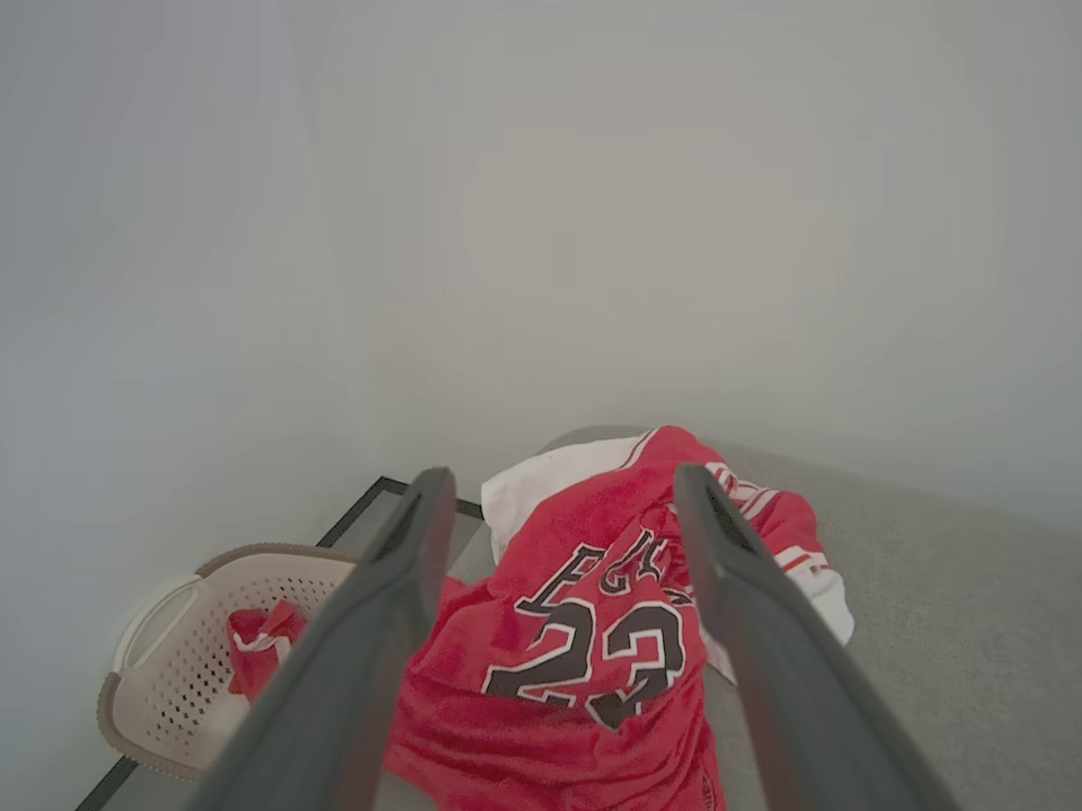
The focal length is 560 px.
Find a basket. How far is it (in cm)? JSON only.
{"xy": [167, 679], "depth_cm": 54.6}
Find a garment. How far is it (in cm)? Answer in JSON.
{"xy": [553, 694], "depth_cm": 26.0}
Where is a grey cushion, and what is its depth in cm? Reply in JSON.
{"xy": [1079, 666], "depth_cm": 32.1}
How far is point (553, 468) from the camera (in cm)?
41.1
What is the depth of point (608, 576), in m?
0.294
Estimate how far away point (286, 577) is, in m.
0.657
